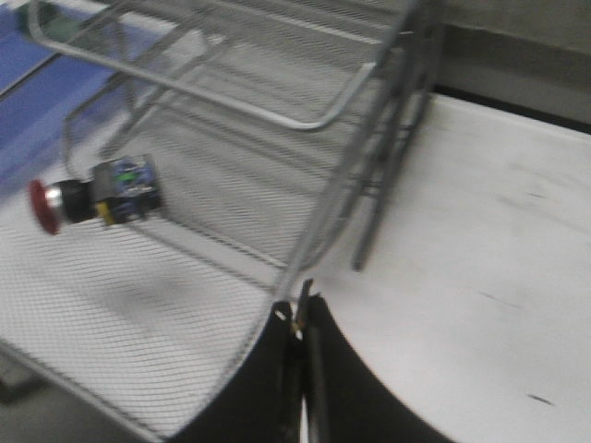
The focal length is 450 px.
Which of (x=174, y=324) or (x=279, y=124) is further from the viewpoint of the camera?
(x=174, y=324)

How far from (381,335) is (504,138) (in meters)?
0.297

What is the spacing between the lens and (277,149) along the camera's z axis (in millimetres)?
486

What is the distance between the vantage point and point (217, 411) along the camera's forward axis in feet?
0.223

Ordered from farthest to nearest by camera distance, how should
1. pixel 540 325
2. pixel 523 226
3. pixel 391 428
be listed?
pixel 523 226, pixel 540 325, pixel 391 428

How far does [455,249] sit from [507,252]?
4.6cm

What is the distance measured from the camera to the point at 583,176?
485mm

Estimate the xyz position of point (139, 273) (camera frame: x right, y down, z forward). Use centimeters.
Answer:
(-12.8, 5.3, 38.3)

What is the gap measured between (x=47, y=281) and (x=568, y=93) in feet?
1.816

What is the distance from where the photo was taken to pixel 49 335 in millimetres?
344

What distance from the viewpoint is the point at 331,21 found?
0.354m

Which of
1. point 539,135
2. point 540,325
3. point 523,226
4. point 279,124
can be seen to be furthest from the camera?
point 539,135

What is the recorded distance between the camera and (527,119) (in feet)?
1.788

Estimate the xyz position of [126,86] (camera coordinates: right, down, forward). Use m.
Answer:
(-0.173, -0.130, 0.477)

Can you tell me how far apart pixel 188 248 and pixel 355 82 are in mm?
213

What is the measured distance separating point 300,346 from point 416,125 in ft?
1.482

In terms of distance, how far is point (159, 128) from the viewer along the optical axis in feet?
1.658

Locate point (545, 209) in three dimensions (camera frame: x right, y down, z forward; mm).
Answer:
(248, -1, 451)

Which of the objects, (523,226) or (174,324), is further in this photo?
(523,226)

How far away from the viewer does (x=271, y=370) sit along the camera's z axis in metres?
0.079

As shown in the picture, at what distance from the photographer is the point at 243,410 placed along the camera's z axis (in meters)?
0.068

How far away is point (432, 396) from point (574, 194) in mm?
277

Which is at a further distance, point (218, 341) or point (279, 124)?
point (218, 341)
